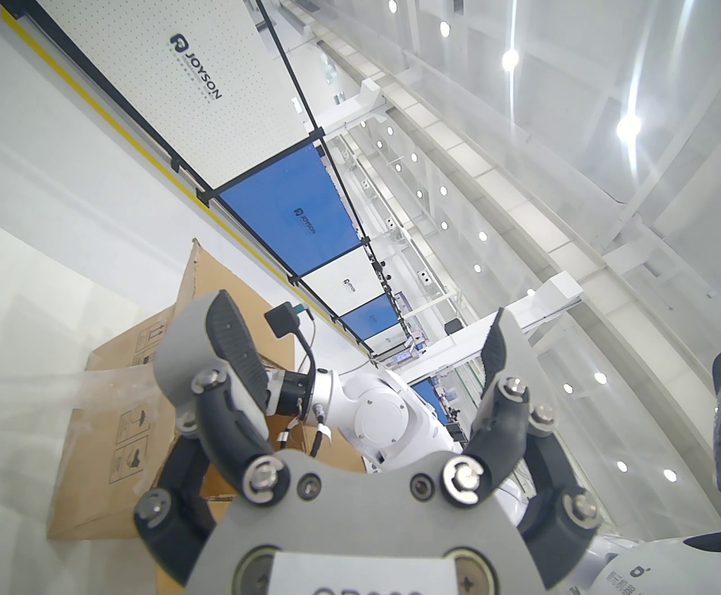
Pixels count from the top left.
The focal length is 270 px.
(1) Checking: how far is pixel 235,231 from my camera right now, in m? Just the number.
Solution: 2.49
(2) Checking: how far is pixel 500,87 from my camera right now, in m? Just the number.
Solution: 5.31
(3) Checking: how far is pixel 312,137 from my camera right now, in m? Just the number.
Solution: 2.19
